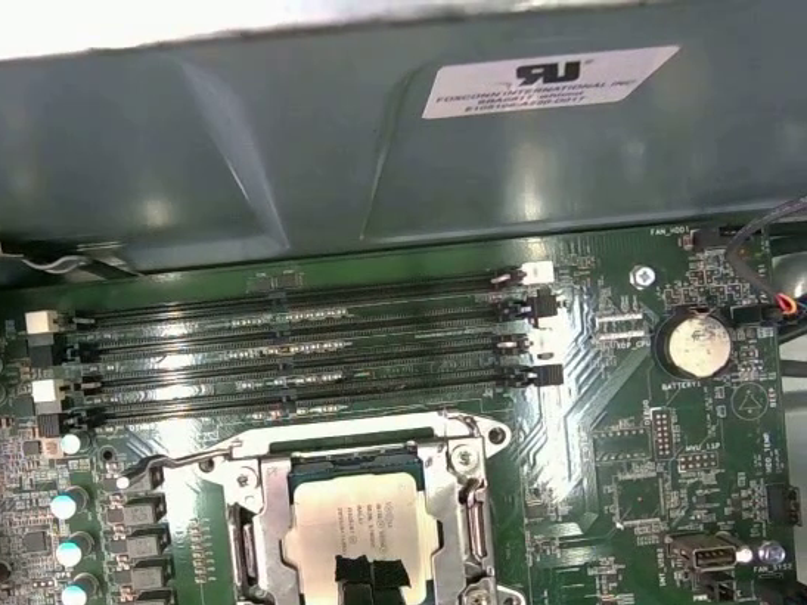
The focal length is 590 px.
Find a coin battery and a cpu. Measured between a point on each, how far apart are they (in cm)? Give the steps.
Coin battery: at (694, 344), depth ≈ 18.6 cm
Cpu: at (351, 509), depth ≈ 18.4 cm
Offset in the image plane ≈ 12.2 cm
Depth offset = 18.6 − 18.4 = 0.2 cm
Straight-line distance = √(offset in the image plane² + depth offset²) = √(12.2² + 0.2²) = 12.2 cm
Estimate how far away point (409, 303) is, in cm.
19.0
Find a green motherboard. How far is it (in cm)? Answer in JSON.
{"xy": [617, 489], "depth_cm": 19.3}
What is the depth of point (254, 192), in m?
0.124
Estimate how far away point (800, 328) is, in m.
0.204
